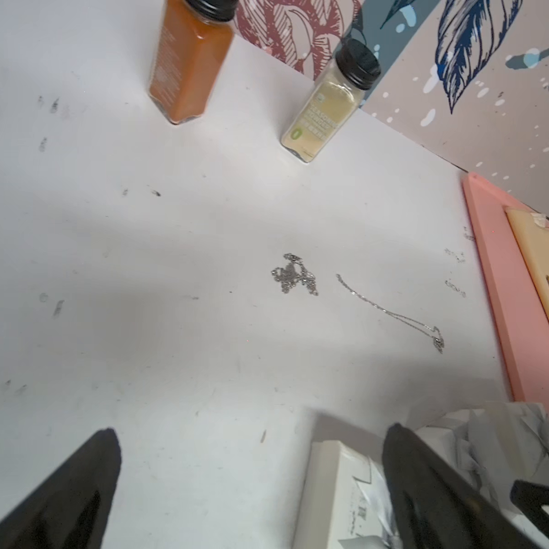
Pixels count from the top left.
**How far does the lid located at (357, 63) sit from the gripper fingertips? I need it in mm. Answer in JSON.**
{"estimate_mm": 291}

